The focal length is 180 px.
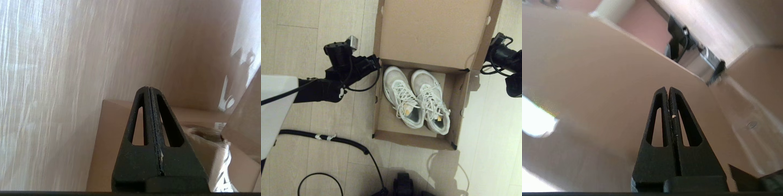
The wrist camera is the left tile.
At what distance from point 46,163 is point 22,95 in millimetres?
71

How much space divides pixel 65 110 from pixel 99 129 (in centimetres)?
4.4

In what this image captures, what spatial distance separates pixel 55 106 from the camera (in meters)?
0.17

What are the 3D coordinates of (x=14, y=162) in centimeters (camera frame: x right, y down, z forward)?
(-10.1, 5.6, 15.3)

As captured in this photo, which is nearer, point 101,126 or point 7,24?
point 7,24

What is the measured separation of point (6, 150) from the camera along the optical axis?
0.482 ft

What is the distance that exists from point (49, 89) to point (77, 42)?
0.05 m

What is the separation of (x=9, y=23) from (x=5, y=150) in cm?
10.1

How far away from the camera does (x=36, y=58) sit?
0.491ft

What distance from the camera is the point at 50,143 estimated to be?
6.75 inches

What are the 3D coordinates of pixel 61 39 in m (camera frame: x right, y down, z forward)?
(-0.061, -0.052, 0.160)

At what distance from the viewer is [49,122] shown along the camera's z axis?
16.7 centimetres

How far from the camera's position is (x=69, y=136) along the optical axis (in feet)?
0.60

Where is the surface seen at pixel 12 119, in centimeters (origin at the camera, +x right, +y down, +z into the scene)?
(-9.7, 1.8, 14.6)

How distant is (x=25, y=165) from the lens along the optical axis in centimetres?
16.0

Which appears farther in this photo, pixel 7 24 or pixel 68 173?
pixel 68 173

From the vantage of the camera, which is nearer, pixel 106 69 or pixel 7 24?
pixel 7 24

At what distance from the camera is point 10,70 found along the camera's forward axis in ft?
0.46

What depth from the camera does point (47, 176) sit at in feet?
0.57
